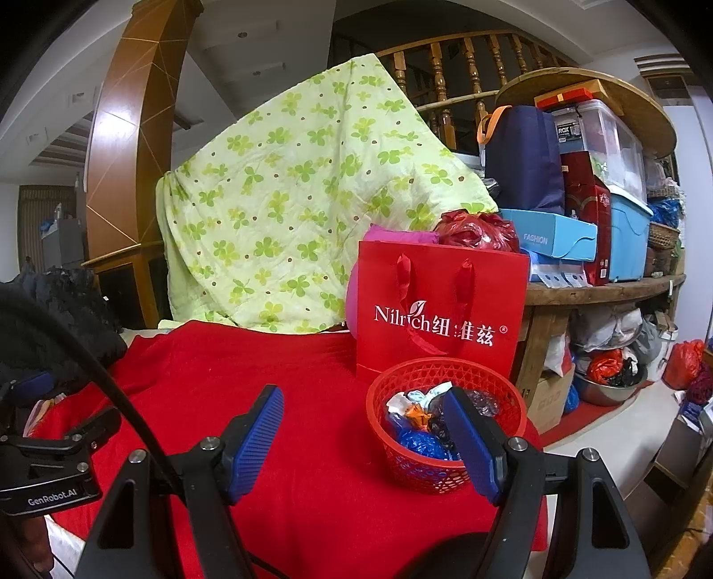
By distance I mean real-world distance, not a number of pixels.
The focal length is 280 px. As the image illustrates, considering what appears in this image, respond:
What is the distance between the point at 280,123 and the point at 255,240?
1.974 ft

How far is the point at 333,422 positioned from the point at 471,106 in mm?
1843

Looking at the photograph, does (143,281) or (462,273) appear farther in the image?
(143,281)

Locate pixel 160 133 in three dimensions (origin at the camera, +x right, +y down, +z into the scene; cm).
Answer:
(-104.9, -94.3, 90.0)

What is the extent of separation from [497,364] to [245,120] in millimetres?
1447

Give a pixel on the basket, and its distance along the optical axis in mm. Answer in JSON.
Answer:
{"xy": [446, 370], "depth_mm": 475}

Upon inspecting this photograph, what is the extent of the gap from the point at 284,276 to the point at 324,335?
374 millimetres

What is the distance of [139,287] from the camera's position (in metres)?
0.939

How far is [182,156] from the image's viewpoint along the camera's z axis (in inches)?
114.96

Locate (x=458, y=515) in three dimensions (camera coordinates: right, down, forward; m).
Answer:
(0.144, 0.297, 0.303)

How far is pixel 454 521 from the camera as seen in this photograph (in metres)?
0.295

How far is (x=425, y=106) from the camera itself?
112.7cm

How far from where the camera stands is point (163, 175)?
40.45 inches

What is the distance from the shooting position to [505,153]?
642 mm

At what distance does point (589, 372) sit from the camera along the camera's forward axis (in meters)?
0.910

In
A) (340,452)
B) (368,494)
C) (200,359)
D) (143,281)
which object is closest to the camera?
(368,494)

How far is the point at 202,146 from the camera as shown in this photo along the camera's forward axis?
2964mm

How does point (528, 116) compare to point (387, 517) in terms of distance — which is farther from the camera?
point (528, 116)
